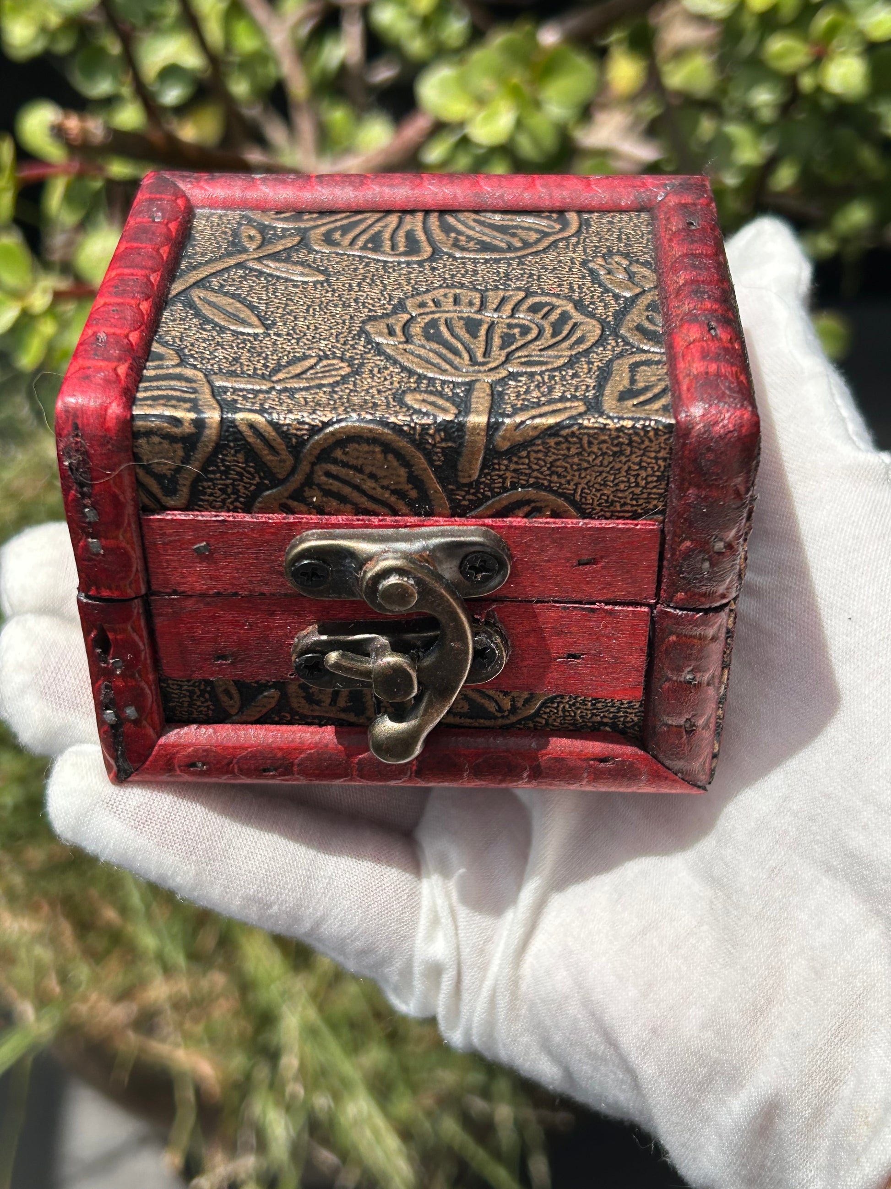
The wooden box lid near (414, 426) has a width of 84 mm.
The width of the brass latch near (411, 642) is 27 mm.
